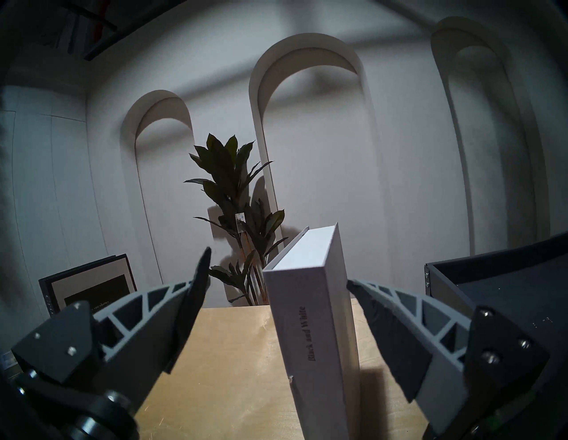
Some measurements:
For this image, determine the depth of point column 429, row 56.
Around 1.16 m.
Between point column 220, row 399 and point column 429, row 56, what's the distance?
Around 1.95 m.
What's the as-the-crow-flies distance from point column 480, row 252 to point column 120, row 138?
Around 3.10 m.
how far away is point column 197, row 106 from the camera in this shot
Around 1.55 m.
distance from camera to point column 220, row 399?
Around 0.33 m.
